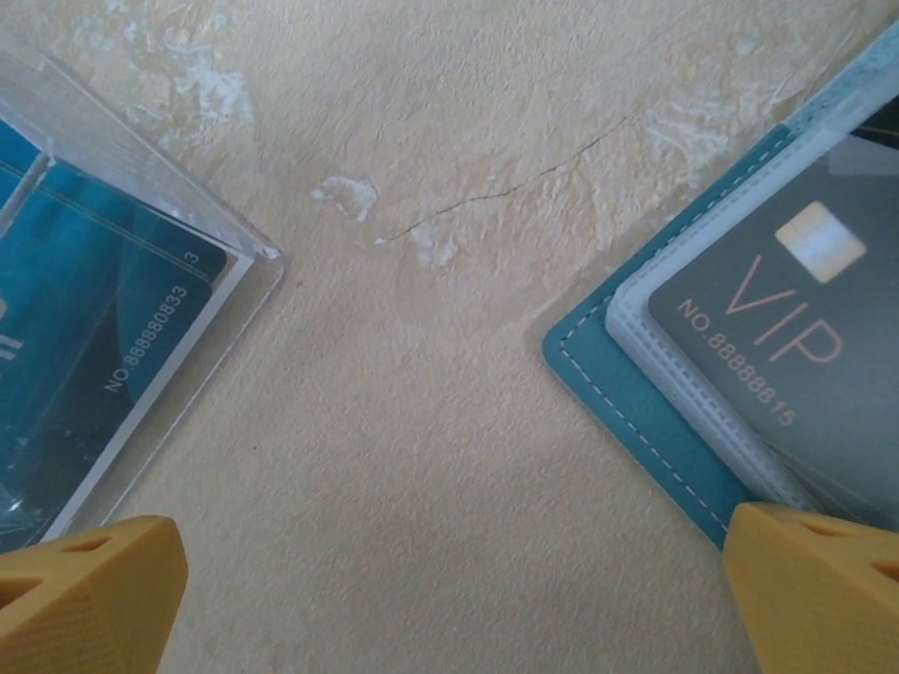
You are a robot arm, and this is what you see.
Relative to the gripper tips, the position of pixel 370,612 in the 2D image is lower.
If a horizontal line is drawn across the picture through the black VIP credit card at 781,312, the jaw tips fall below it.
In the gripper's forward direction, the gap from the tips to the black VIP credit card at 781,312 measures 1.3cm.
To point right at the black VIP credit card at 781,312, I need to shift 5.5cm to the right and 3.6cm up.
